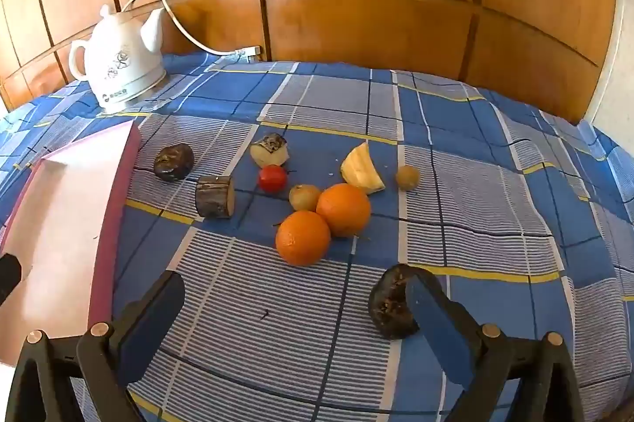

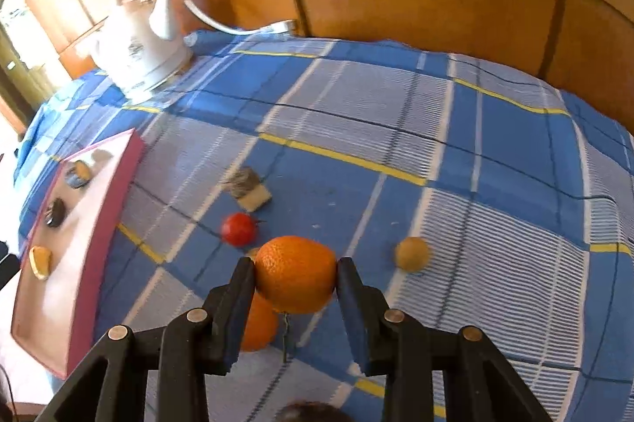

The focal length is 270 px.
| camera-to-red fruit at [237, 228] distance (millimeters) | 192 |
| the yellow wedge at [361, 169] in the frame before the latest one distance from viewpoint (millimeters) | 232 |
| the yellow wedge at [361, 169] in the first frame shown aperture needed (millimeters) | 30 |
